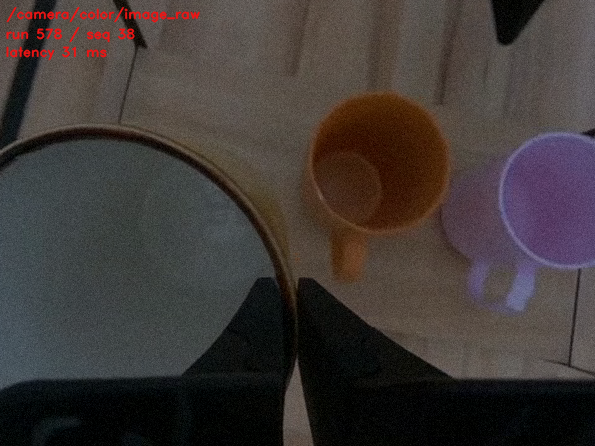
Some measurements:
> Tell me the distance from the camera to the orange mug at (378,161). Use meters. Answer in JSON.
{"result_m": 0.338}
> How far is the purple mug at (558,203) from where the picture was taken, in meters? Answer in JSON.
{"result_m": 0.320}
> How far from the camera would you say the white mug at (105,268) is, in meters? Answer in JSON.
{"result_m": 0.144}
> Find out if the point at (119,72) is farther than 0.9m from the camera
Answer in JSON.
{"result": false}
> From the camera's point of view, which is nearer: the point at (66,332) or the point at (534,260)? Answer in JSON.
{"result": "point at (66,332)"}
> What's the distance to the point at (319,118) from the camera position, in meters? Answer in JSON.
{"result_m": 0.360}
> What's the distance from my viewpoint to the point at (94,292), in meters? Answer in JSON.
{"result_m": 0.141}
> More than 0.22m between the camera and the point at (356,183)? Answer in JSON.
{"result": true}
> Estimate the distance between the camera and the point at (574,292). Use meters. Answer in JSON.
{"result_m": 0.395}
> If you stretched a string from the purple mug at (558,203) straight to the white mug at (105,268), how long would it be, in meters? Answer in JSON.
{"result_m": 0.321}
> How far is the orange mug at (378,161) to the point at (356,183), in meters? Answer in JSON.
{"result_m": 0.026}
